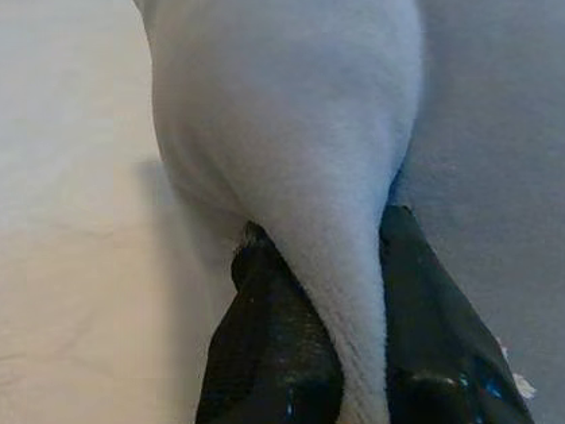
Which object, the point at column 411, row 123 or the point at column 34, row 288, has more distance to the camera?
The point at column 34, row 288.
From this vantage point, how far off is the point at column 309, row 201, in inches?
2.7 inches.
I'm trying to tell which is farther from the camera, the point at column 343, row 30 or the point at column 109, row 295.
The point at column 109, row 295.
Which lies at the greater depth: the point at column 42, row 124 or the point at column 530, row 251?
The point at column 42, row 124.
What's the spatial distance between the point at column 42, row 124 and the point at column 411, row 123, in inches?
17.8 inches.
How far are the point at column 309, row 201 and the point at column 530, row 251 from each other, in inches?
1.9 inches.
